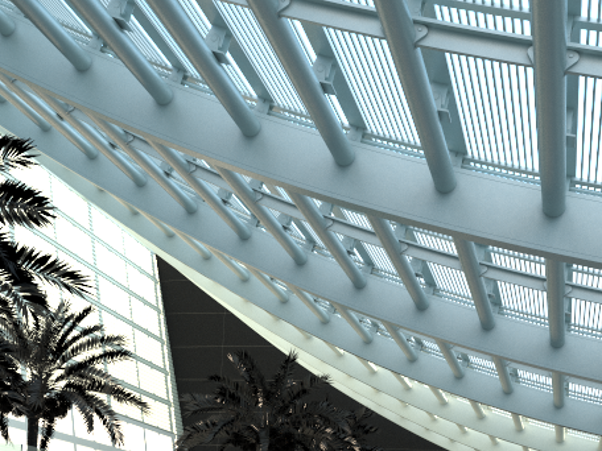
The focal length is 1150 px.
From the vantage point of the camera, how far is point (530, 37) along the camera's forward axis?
774cm

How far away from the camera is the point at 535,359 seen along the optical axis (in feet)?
53.0

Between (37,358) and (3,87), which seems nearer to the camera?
(3,87)

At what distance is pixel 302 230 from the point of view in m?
16.9

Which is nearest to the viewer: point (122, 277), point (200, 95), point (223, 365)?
point (200, 95)

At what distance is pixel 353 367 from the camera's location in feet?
95.4

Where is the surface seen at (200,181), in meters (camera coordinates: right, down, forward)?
(-1.29, -0.55, 15.21)

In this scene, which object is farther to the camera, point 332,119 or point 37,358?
point 37,358

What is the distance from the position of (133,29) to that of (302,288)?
268 inches

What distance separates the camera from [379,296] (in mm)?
16871

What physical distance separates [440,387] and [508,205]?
40.3ft

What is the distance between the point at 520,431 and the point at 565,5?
72.3 feet

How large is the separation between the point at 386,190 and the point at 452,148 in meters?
0.66

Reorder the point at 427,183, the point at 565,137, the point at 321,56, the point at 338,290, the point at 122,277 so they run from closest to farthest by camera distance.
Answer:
the point at 565,137 → the point at 321,56 → the point at 427,183 → the point at 338,290 → the point at 122,277

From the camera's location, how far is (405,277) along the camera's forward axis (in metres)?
14.9

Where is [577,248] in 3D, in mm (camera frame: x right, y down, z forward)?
(2340, 228, 10313)

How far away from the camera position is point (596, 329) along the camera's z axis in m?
16.1

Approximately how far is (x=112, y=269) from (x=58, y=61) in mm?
27906

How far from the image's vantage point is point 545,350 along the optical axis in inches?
636

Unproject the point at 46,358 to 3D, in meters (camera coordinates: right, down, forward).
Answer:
(-5.09, 2.56, 22.93)

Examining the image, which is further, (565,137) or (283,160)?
(283,160)

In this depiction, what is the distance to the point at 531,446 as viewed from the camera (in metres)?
27.6

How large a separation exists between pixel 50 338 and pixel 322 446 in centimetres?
1407
